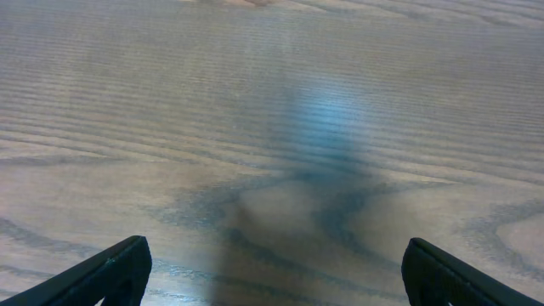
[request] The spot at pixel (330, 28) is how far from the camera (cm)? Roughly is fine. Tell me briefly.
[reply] About 27 cm.
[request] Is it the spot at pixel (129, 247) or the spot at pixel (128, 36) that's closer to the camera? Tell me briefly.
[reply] Looks like the spot at pixel (129, 247).
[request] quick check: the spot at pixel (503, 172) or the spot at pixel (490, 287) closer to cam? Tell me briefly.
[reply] The spot at pixel (490, 287).
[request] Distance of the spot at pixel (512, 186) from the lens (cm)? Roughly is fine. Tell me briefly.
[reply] Maybe 21 cm.
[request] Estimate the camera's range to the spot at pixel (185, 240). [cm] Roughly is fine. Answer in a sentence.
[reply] That's 19 cm.
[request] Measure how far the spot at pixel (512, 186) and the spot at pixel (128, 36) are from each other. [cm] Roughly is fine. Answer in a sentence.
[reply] I'd say 35 cm.
